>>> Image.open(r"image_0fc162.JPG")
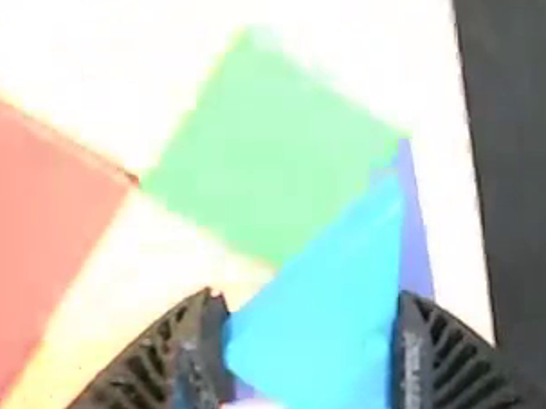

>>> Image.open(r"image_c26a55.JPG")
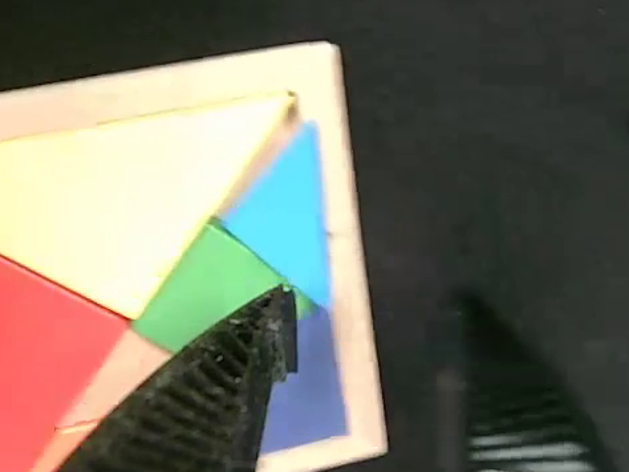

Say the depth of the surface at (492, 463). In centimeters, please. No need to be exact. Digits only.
8

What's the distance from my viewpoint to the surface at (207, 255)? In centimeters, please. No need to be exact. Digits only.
16

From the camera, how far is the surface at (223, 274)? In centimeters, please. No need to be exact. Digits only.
16

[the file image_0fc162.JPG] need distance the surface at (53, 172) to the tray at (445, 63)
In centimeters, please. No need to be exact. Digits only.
8

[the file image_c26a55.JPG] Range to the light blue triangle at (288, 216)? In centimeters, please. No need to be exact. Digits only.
16

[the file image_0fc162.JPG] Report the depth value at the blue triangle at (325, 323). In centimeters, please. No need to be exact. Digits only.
14

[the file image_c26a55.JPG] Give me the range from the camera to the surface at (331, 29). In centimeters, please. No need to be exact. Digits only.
15

